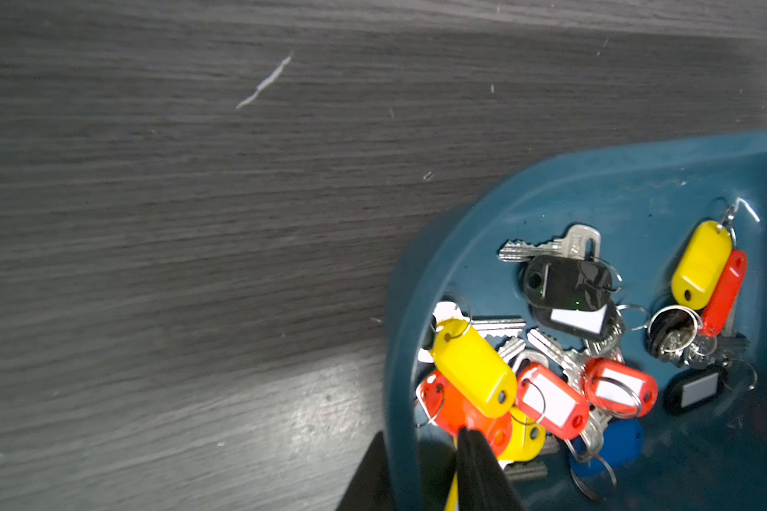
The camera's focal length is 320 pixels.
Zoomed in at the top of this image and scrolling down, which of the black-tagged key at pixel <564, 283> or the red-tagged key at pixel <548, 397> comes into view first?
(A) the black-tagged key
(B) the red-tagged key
A
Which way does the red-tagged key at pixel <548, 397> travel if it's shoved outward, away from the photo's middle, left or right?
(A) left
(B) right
B
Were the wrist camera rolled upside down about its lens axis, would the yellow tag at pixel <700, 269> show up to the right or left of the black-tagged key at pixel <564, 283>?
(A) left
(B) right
A
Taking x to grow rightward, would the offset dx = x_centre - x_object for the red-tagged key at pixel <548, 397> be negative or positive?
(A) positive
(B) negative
B
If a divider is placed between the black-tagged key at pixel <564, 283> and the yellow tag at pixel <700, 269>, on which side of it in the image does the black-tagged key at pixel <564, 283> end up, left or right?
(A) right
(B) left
B
